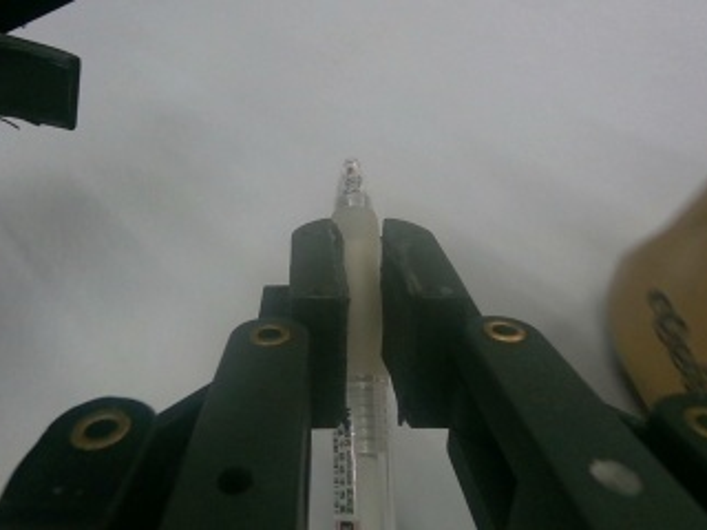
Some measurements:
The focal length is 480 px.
| the surface at (49, 305)–the surface at (317, 277) distance | 14 cm |
| the surface at (142, 25)–the surface at (630, 155) distance | 28 cm |
| the surface at (40, 378)–the surface at (498, 204) distance | 17 cm |
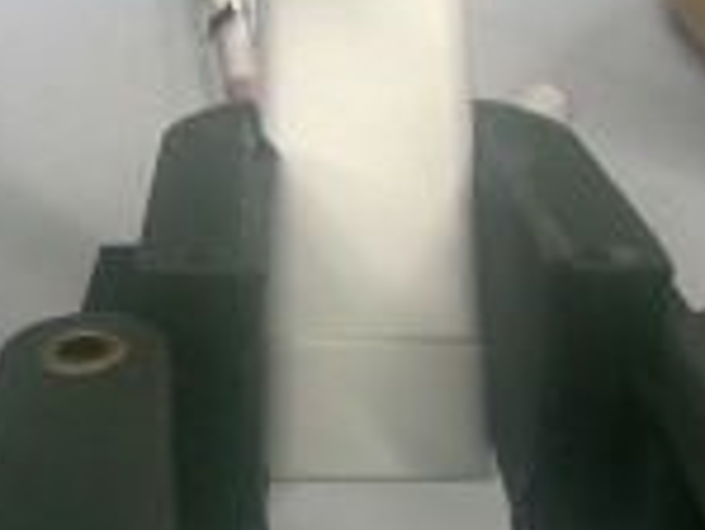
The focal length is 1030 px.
| the surface at (63, 106)–the surface at (2, 215) distance | 3 cm |
| the surface at (508, 139)–the surface at (220, 343) distance | 4 cm |
| the surface at (366, 26)–the surface at (158, 366) distance | 4 cm |
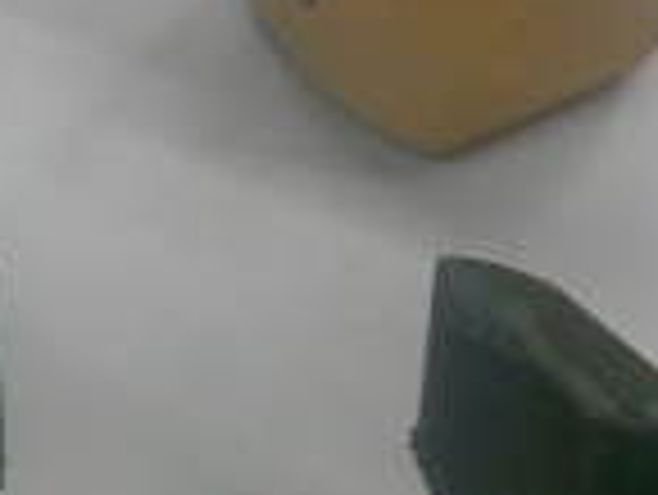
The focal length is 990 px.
| the surface at (383, 479)–the surface at (319, 74) distance | 7 cm |
| the surface at (428, 270)–the surface at (360, 11) distance | 4 cm |
| the surface at (156, 470)–the surface at (574, 379) distance | 8 cm |
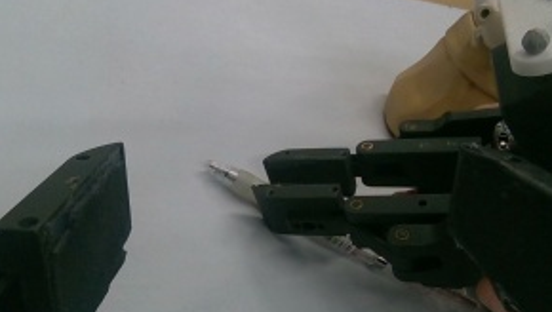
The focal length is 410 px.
| the surface at (120, 77)–the surface at (191, 54) distance | 5 cm |
| the surface at (189, 242)–the surface at (305, 113) distance | 12 cm |
| the surface at (391, 246)–the surface at (143, 151) distance | 11 cm |
